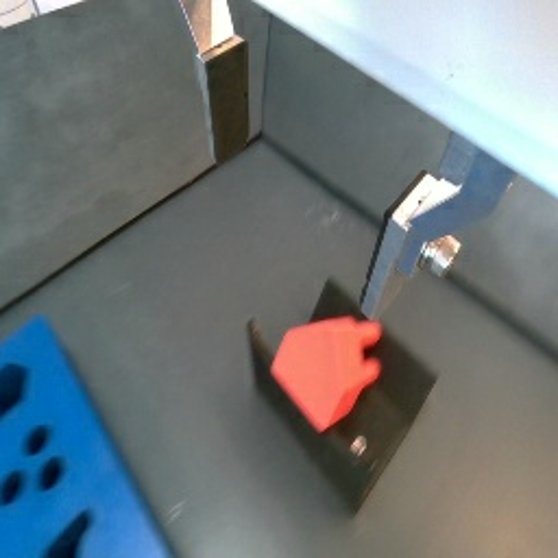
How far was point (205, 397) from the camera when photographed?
1.055 ft

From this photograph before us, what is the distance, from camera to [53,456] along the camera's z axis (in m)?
0.248

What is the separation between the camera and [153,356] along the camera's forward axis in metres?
0.347

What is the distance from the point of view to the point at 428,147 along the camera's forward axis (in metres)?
0.399

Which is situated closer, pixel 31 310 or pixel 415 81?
pixel 415 81

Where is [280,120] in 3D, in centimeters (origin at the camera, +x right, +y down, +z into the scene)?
(1.2, -18.5, 52.5)

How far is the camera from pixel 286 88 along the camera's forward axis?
0.520m

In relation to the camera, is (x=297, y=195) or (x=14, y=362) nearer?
(x=14, y=362)

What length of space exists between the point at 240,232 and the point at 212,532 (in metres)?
0.261

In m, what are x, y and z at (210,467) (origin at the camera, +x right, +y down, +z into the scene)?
(-0.053, 0.119, 0.289)

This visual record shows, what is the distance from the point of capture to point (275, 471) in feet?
0.934

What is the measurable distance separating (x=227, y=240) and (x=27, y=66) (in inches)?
10.93

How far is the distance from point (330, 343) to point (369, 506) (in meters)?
0.116

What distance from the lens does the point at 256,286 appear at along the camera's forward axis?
39.1cm

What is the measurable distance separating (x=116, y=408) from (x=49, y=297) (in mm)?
157

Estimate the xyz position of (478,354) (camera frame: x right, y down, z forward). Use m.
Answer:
(0.203, 0.054, 0.333)

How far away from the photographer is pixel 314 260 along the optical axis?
1.338 feet

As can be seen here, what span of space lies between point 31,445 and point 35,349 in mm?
66

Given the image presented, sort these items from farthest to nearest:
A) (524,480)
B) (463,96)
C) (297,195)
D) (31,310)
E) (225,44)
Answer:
1. (297,195)
2. (31,310)
3. (524,480)
4. (225,44)
5. (463,96)

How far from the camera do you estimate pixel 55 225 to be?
1.334ft

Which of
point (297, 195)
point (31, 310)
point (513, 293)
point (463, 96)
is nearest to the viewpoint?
point (463, 96)

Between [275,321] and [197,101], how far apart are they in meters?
0.284
